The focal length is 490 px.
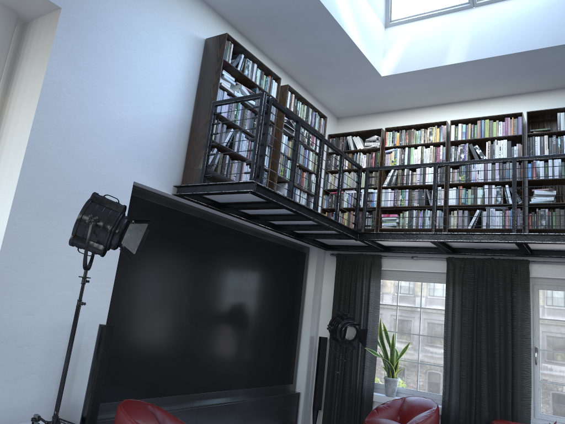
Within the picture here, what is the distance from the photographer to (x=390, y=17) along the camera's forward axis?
20.7ft

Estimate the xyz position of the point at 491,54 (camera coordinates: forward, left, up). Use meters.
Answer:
(5.55, -2.38, 1.56)

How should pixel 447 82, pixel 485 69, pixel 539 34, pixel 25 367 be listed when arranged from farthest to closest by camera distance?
pixel 447 82 > pixel 485 69 > pixel 539 34 > pixel 25 367

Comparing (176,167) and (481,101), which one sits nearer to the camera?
(176,167)

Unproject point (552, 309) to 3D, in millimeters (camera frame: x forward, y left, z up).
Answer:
(5601, -3088, -1340)

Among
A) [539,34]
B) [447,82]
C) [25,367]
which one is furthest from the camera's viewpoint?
[447,82]

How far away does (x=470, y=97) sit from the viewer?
653cm

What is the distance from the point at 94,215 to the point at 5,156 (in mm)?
1053

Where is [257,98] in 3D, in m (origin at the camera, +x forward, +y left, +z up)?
(4.43, 0.22, 0.85)

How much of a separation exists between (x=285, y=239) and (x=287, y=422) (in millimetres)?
2312

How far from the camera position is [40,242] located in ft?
11.6

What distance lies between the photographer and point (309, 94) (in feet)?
22.9

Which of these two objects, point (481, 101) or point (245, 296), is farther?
point (481, 101)

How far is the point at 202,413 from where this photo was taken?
4949 mm

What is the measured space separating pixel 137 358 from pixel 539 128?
201 inches

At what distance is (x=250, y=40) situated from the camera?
18.9 feet

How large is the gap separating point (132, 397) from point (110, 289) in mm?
1056

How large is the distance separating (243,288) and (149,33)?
2.95 metres

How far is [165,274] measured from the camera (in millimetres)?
4695

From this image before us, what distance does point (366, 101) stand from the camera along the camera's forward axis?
700 centimetres

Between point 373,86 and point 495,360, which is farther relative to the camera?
point 373,86

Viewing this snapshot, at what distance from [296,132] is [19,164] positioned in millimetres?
2468

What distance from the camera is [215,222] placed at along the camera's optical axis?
5.33 meters
